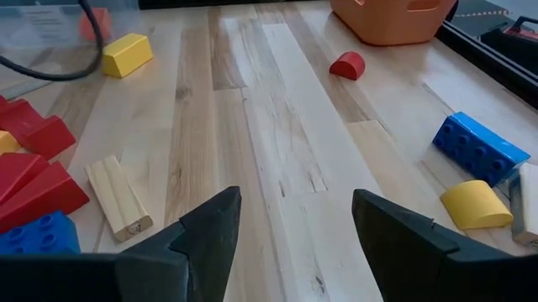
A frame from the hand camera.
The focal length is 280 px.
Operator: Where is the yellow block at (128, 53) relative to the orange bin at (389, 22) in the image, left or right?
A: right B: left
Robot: B: left
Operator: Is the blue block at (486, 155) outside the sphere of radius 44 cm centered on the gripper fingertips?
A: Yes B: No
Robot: B: No
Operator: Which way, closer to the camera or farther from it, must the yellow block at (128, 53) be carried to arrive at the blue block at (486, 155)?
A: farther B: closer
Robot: B: closer
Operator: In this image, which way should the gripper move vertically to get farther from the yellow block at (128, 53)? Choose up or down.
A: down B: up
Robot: A: down
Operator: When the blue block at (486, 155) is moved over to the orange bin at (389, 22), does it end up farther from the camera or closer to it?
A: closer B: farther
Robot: B: farther
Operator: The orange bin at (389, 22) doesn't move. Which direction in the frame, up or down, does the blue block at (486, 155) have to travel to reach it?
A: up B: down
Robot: A: up
